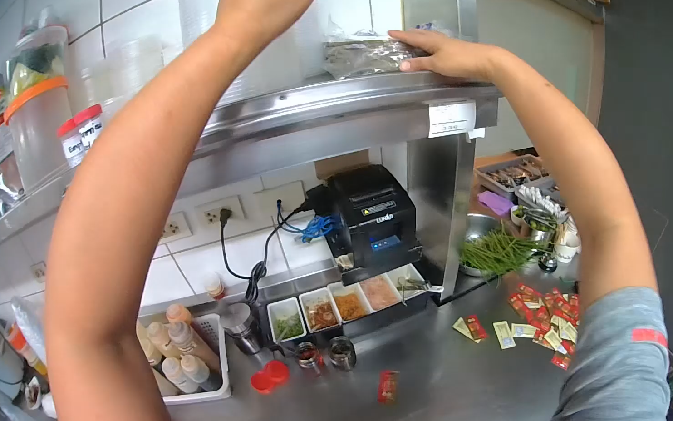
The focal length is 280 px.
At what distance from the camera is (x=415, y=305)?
2.472ft

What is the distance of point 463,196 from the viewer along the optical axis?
0.575 m

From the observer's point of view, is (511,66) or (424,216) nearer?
(511,66)

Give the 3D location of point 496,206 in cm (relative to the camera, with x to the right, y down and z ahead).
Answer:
(71.2, -1.8, 110.4)

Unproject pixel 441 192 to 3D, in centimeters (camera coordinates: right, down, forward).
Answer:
(29.5, -5.1, 74.8)

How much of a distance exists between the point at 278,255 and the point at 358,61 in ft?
1.792

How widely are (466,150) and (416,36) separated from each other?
0.289 m

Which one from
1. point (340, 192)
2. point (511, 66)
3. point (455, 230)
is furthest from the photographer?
point (455, 230)

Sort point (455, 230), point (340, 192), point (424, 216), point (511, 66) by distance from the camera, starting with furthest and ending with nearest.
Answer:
point (424, 216) > point (455, 230) > point (340, 192) > point (511, 66)

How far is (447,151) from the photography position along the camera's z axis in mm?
694

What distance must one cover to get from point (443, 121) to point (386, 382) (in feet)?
1.970

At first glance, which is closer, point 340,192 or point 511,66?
point 511,66

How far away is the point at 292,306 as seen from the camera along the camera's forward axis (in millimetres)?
775

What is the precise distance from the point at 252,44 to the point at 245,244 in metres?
0.576

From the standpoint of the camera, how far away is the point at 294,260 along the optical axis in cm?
78.1

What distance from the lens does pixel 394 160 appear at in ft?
2.311

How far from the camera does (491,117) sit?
1.144ft

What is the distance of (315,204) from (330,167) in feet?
0.300

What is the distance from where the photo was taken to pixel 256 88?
0.305 meters

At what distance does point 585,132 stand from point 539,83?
6.8 centimetres

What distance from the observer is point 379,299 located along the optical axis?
74.3cm

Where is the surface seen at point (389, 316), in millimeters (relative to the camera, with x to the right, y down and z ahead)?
(146, 306, 752)
